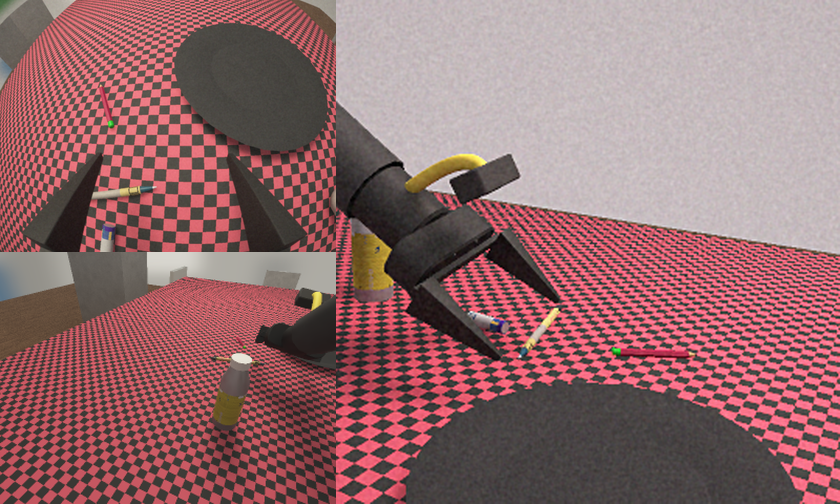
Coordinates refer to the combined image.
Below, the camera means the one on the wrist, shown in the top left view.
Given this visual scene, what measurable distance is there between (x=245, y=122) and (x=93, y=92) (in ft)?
0.745

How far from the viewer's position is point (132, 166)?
0.173 m

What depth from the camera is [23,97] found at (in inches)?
11.11

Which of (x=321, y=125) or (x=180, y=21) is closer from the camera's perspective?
(x=321, y=125)

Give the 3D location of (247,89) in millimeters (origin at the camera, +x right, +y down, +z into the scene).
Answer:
(108, -50, 191)

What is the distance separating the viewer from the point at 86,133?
20.2 centimetres

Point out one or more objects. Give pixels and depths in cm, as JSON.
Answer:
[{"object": "plate", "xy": [252, 86], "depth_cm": 19.2}, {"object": "pen", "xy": [121, 192], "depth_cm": 15.3}, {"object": "battery", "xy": [107, 239], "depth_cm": 12.8}, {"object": "pencil", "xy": [106, 107], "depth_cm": 20.6}]

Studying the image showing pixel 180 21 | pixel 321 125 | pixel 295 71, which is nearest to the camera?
pixel 321 125

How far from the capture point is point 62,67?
0.953ft

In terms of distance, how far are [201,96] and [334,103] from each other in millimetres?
250

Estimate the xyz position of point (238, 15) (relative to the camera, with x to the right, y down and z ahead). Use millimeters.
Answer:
(169, -266, 288)

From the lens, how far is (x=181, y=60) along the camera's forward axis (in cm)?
21.1

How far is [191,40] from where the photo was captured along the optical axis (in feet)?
0.756

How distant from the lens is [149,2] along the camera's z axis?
371 millimetres

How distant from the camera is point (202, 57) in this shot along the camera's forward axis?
219 mm

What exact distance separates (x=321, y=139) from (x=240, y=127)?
138 millimetres

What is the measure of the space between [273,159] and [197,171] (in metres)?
0.092

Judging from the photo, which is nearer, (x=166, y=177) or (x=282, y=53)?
(x=166, y=177)
